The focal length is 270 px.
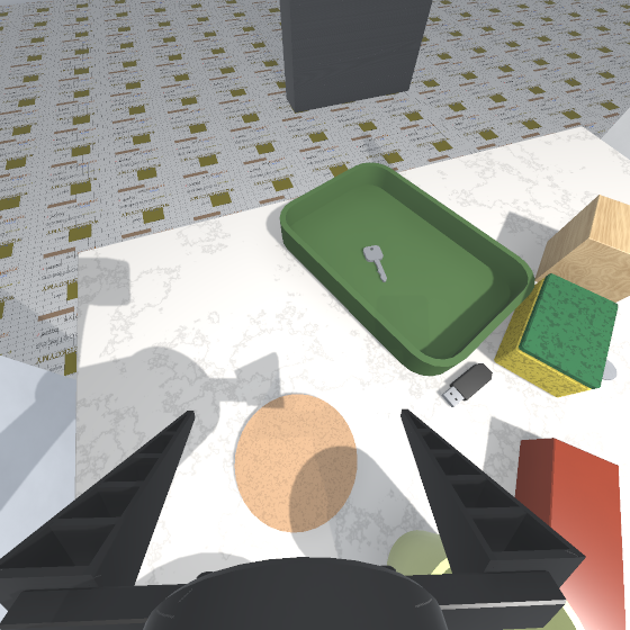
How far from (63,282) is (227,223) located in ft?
4.124

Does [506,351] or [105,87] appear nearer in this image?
[506,351]

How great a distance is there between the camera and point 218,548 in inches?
7.18

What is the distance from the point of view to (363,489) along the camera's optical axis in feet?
0.651

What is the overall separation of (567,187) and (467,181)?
12.7 centimetres

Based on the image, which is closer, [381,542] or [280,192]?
[381,542]

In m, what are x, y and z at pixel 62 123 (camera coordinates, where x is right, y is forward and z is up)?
(-1.532, 1.664, 1.163)

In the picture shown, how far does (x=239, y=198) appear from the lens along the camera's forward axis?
4.540ft

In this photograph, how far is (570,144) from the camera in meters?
0.393

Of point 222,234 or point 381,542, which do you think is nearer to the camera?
point 381,542

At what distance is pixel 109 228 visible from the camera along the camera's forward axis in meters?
1.281

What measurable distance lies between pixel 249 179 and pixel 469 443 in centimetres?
155.5

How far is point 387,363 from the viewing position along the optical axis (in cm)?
24.1

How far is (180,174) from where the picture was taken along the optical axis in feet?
4.791

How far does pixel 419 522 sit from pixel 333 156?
1.705 metres

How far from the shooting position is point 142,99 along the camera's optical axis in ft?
5.891

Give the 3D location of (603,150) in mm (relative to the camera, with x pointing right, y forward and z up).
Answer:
(407, 387, 233)
